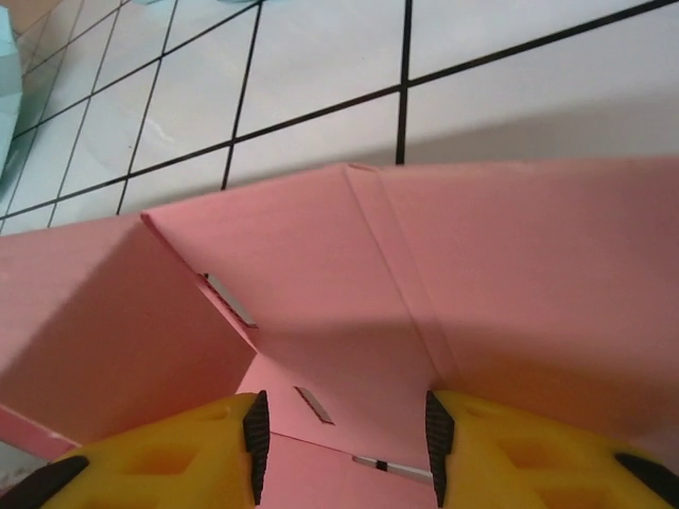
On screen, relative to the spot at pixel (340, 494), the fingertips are higher.
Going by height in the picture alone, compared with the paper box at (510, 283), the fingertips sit lower.
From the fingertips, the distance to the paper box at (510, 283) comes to 1.9 in.
